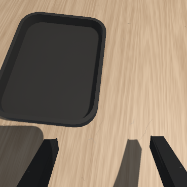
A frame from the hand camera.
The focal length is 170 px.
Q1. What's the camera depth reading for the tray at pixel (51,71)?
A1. About 0.144 m

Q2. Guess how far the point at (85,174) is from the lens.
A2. About 0.120 m

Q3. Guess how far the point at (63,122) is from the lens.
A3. About 0.119 m

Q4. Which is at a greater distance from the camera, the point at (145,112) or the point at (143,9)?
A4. The point at (143,9)

